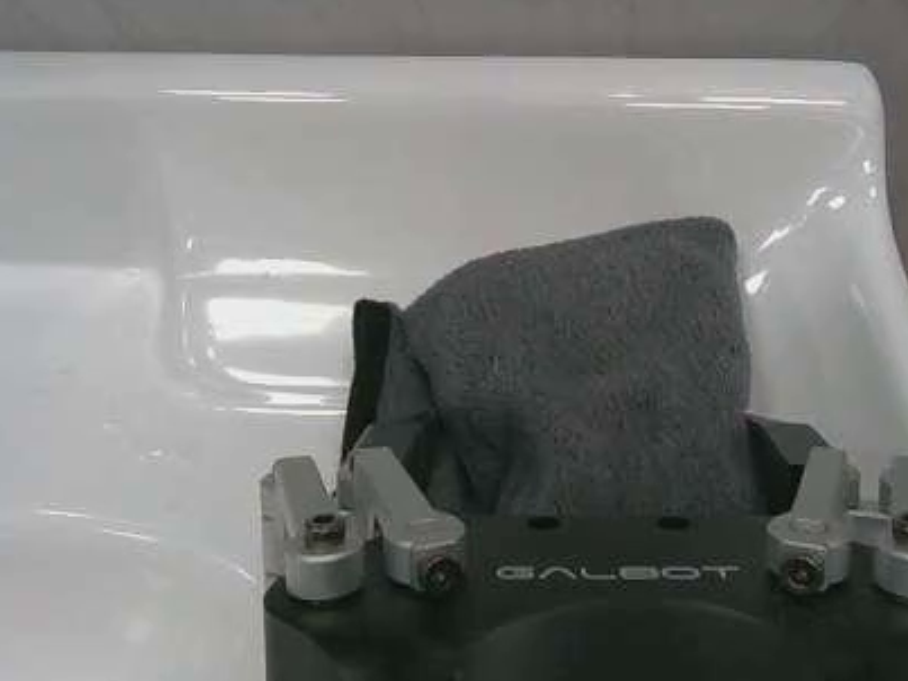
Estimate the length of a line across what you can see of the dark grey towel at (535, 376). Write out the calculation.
Real span ≈ 9.1 cm
Edge pixels: (384, 386), (748, 364)
Apparent span = √((748 − 384)² + (386 − 364)²) = 365 px
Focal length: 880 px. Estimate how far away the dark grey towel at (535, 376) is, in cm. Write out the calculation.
Distance from the camera = focal length × real span / apparent span = 880 × 9.1 / 365 = 21.9 cm
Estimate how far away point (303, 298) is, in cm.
26.7
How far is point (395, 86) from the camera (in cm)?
26.6
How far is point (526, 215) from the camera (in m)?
0.27
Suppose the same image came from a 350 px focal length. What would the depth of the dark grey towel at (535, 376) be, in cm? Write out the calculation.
Distance from the camera = focal length × real span / apparent span = 350 × 9.1 / 365 = 8.7 cm
